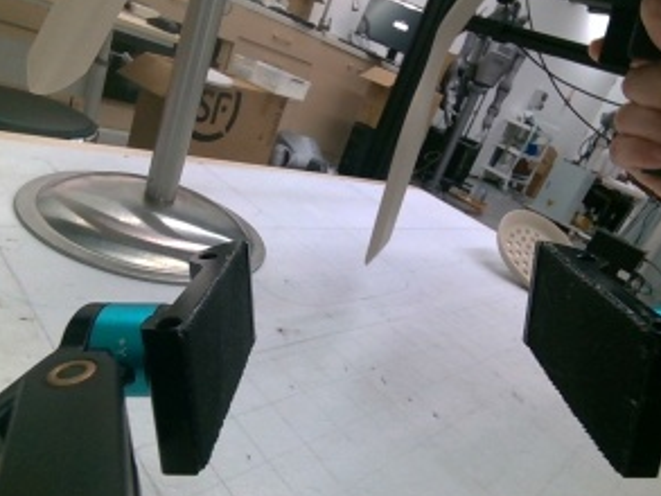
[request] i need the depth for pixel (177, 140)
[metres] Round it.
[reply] 0.30 metres
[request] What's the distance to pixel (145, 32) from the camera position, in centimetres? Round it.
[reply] 145 centimetres
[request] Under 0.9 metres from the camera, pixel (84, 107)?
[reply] no
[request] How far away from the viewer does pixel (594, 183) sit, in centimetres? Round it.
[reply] 443 centimetres
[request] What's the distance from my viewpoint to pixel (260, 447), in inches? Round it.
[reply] 7 inches
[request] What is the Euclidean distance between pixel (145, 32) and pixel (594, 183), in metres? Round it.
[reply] 4.21 metres
